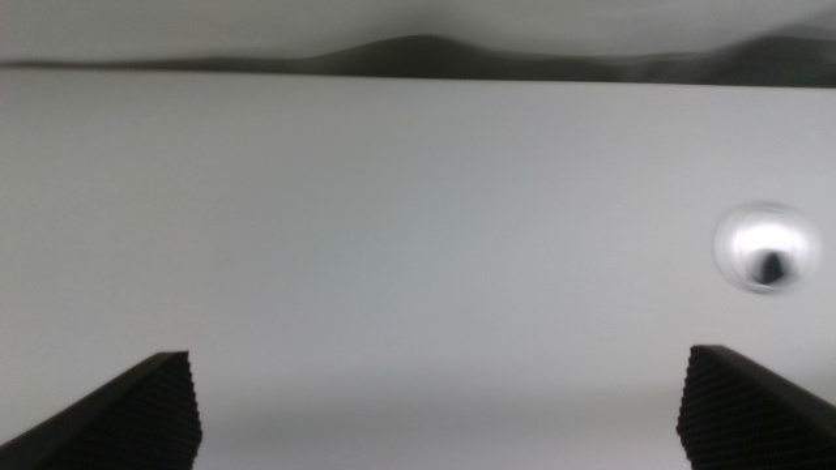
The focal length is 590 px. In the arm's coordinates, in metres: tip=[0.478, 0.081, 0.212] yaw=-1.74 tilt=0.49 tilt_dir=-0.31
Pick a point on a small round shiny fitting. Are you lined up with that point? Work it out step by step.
Small round shiny fitting: at (764, 248)
Spot straight below the gripper: (399, 337)
Gap right in the picture ≈ 0.222 m
Gap up in the picture ≈ 0.056 m
Picture right, in the arm's axes = (cos(yaw), sin(yaw)) = (cos(-1.74), sin(-1.74)) = (-0.168, -0.986)
Picture up, in the arm's axes = (-sin(yaw), cos(yaw)) = (0.986, -0.168)
Move = gap right × picture right + gap up × picture up = 0.222 × (-0.168, -0.986) + 0.056 × (0.986, -0.168) = (0.018, -0.228) m
Target = tip + move = (0.478, 0.081) + (0.018, -0.228) = (0.496, -0.147) m
Length of the move = √(0.018² + (-0.228)²) = 0.229 m
Lined up (within 0.02 m)? 0.229 ≥ 0.02, so no
